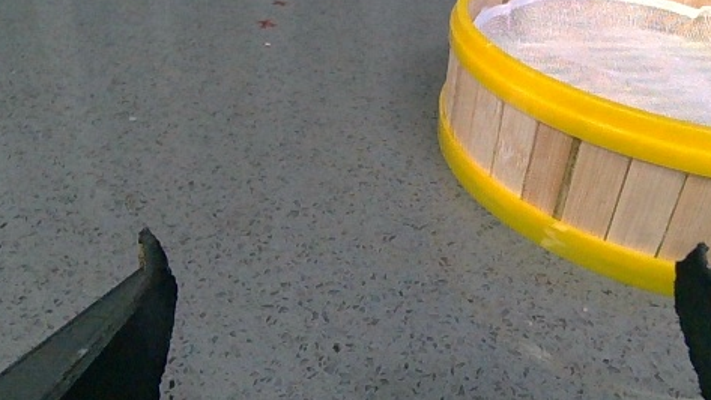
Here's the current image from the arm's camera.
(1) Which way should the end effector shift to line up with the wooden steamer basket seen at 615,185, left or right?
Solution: I'm going with right.
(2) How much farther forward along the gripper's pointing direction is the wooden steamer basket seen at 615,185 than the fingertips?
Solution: I'd say 9.7 centimeters.
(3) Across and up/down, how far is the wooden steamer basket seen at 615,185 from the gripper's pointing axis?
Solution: It's 7.8 centimeters right and 4.4 centimeters down.
